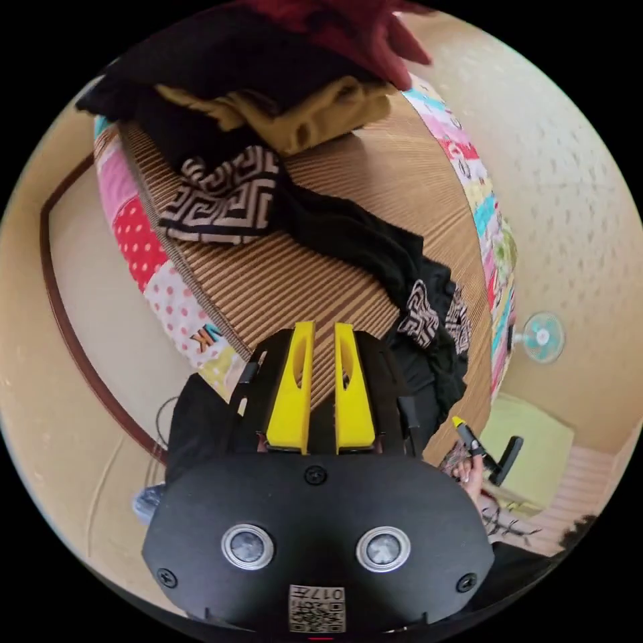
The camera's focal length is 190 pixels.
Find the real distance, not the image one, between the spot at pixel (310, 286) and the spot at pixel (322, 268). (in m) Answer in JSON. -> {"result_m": 0.04}
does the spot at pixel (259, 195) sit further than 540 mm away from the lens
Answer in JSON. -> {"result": false}
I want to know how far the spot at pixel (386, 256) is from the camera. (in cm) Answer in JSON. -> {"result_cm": 36}
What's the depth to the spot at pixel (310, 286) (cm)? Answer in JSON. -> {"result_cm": 31}
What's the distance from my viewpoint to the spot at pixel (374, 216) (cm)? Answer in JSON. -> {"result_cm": 35}
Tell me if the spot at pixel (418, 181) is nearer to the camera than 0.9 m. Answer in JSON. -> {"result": true}
